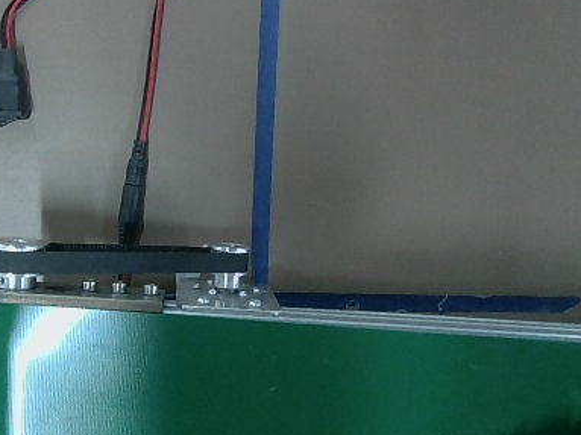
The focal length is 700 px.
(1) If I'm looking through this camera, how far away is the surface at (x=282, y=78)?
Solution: Close to 15 inches.
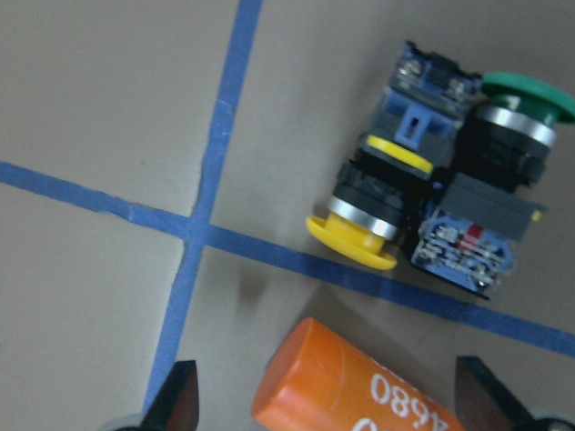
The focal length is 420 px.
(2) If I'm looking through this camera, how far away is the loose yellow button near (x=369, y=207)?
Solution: Close to 6 inches.
